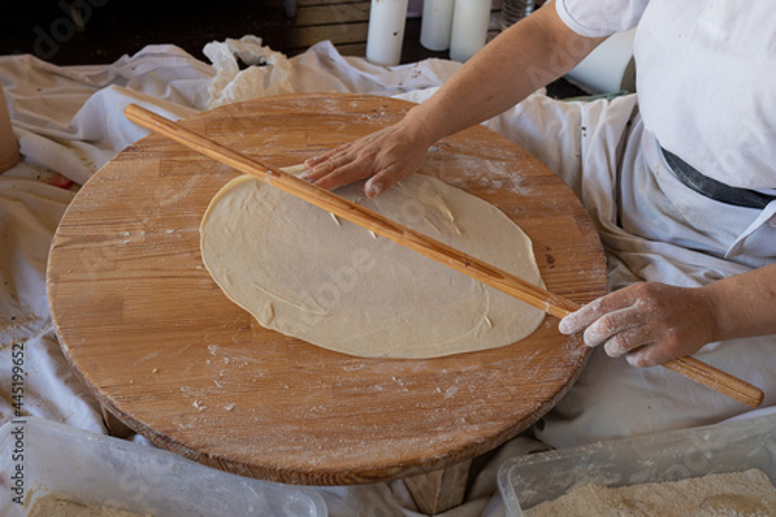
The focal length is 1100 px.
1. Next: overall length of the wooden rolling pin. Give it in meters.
0.8
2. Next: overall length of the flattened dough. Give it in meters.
0.4
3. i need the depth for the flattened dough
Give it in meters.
1.3
